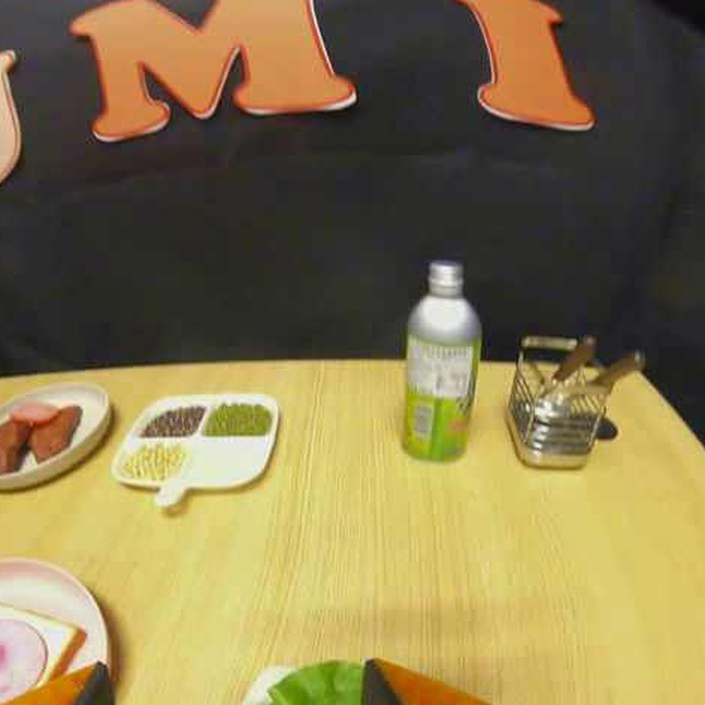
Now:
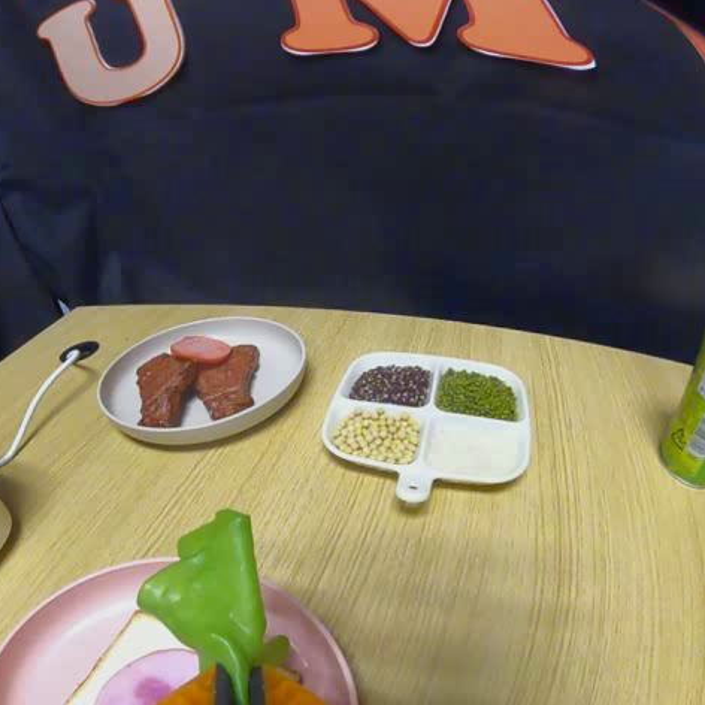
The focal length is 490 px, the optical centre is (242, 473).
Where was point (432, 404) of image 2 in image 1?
[200, 432]
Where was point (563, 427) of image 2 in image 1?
[314, 434]
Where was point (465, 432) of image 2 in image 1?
[220, 450]
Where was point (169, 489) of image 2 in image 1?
[7, 521]
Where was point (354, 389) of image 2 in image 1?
[145, 429]
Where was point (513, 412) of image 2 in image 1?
[264, 429]
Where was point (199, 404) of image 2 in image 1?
[31, 455]
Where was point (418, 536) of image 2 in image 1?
[177, 532]
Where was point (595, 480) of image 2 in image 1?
[332, 473]
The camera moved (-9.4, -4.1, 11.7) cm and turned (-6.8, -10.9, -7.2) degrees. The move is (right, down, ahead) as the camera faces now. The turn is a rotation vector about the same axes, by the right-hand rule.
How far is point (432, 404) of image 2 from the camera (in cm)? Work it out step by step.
In image 1: (200, 432)
Lens distortion: too large to triangulate
Estimated depth ≈ 36.6 cm
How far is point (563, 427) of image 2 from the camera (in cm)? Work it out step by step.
In image 1: (314, 434)
Lens distortion: too large to triangulate
Estimated depth ≈ 33.8 cm
